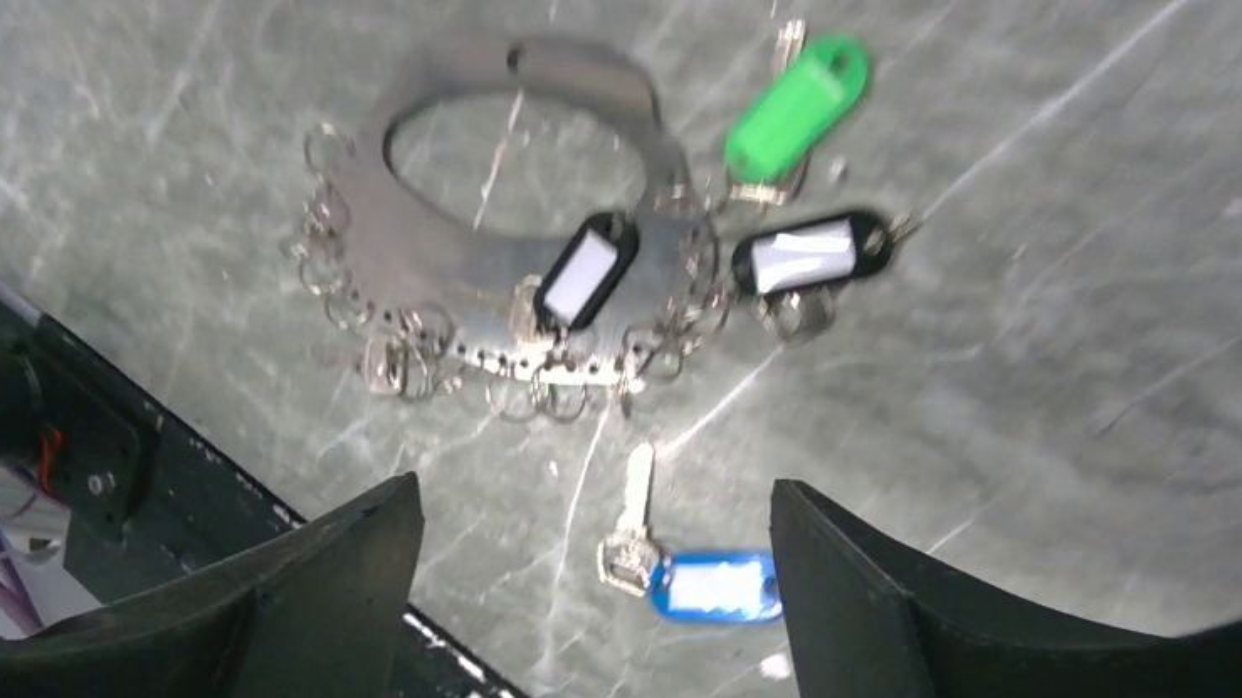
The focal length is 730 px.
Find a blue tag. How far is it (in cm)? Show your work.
Position in the image: (713, 587)
Edges: (715, 552), (715, 621)
Size in the image = 621 - 552 = 69 px
Actual size ~ 2.3 cm
Distance from the camera = focal length * actual size / size in the image = 730 * 2.3 / 69 = 24.3 cm
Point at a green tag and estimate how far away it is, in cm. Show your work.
Position in the image: (817, 91)
Edges: (770, 87), (823, 134)
Size in the image = sqrt((823 - 770)**2 + (134 - 87)**2) = 71 px
Actual size ~ 2.2 cm
Distance from the camera = focal length * actual size / size in the image = 730 * 2.2 / 71 = 22.6 cm
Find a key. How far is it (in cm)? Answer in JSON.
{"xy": [629, 554], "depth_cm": 26.2}
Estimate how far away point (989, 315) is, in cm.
20.5
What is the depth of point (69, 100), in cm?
37.6
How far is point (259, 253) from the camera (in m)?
0.328
